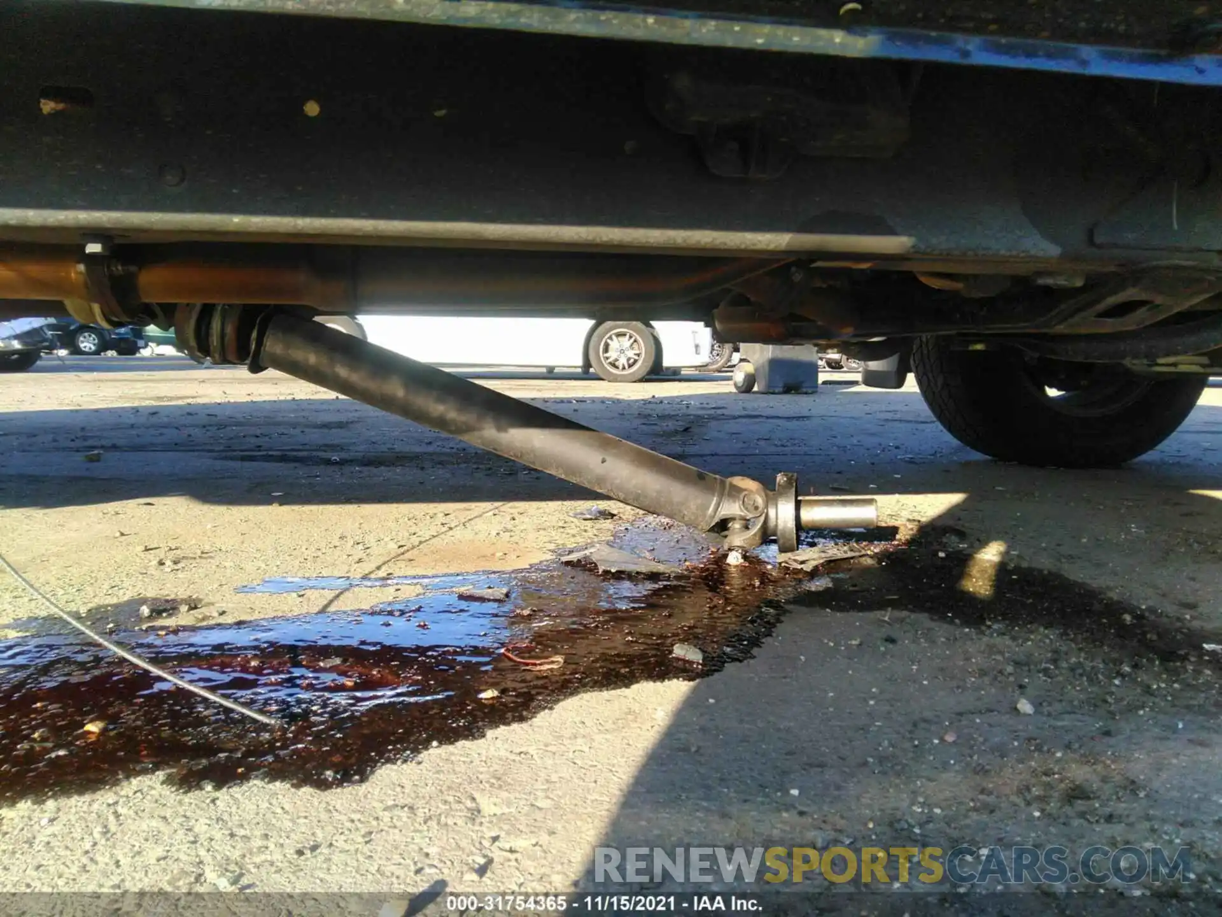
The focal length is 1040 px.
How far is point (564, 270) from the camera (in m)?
1.324
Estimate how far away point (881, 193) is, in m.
1.151
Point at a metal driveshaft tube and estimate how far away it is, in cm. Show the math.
Pixel: (524, 430)
Endpoints: (256, 337), (871, 523)
Apparent span = √((871 − 256)² + (523 − 337)²) = 643 px
True span ≈ 82.0 cm
Depth = focal length × true span / apparent span = 1040 × 82.0 / 643 = 132.6 cm
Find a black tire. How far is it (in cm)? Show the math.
Pixel: (1044, 416)
Endpoints: (916, 382), (1180, 423)
Apparent span = √((1180 − 916)² + (423 − 382)²) = 267 px
True span ≈ 59.3 cm
Depth = focal length × true span / apparent span = 1040 × 59.3 / 267 = 231.0 cm
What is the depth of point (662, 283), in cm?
133.8
